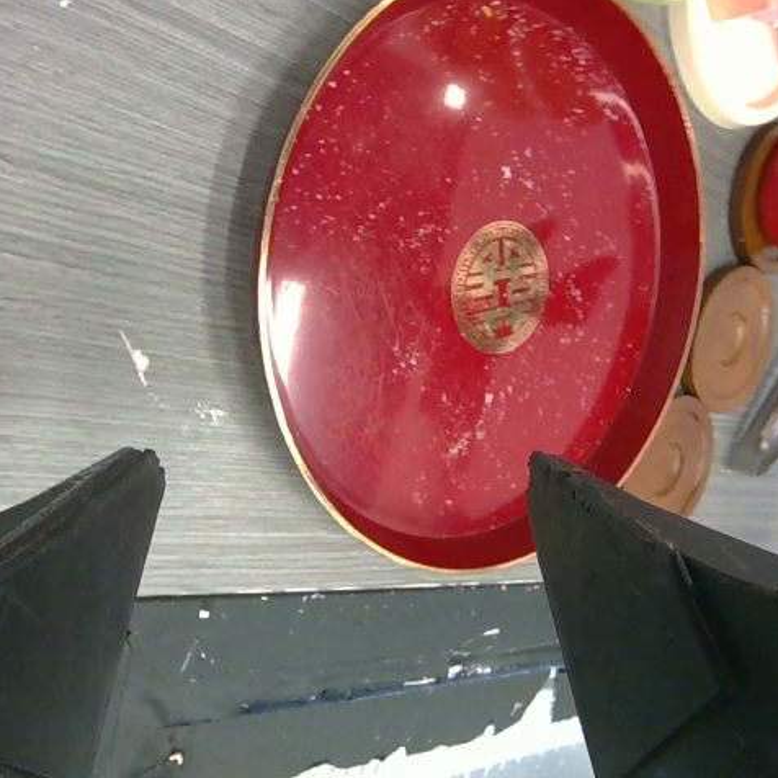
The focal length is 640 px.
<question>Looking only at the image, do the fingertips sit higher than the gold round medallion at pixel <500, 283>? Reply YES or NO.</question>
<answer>NO.</answer>
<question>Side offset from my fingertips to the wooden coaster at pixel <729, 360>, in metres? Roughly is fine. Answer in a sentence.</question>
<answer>Relative to the jaws, the side-to-side position of the wooden coaster at pixel <729, 360> is 0.29m right.</answer>
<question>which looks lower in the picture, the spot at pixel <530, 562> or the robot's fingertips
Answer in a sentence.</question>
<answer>The spot at pixel <530, 562> is lower in the picture.</answer>
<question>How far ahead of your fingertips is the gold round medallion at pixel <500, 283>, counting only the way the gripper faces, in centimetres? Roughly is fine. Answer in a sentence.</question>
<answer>The fingertips would come level with the gold round medallion at pixel <500, 283> after a forward move of 18cm.</answer>
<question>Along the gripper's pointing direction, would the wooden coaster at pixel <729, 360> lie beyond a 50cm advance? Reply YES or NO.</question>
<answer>NO</answer>
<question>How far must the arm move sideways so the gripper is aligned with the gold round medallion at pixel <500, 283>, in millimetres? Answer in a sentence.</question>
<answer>Compared with the fingertips, the gold round medallion at pixel <500, 283> sits off to the side by 83mm right.</answer>
